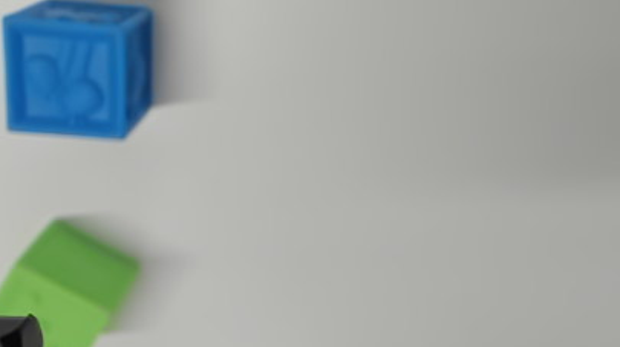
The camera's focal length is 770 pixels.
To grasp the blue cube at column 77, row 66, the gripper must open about 6.9cm.
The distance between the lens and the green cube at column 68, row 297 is 38.9cm.
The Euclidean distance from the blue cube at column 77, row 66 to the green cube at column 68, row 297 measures 11.8cm.
